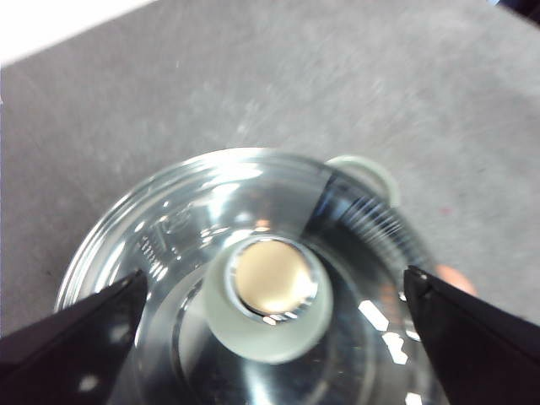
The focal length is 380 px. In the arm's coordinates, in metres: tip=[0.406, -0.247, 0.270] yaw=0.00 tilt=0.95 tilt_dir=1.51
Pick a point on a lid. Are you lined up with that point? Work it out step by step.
Lid: pixel (274, 259)
Where the gripper would land if it went straight down: (265, 338)
Gap right in the picture ≈ 0.004 m
Gap up in the picture ≈ 0.035 m
Picture right, in the arm's axes = (cos(yaw), sin(yaw)) = (cos(0.00), sin(0.00)) = (1.000, 0.000)
Picture up, in the arm's axes = (-sin(yaw), cos(yaw)) = (0.000, 1.000)
Move = gap right × picture right + gap up × picture up = 0.004 × (1.000, 0.000) + 0.035 × (0.000, 1.000) = (0.004, 0.035) m
New position = tip + move = (0.406, -0.247) + (0.004, 0.035) = (0.410, -0.212) m
Length of the move = √(0.004² + 0.035²) = 0.035 m
Lined up (within 0.02 m)? 0.035 ≥ 0.02, so no
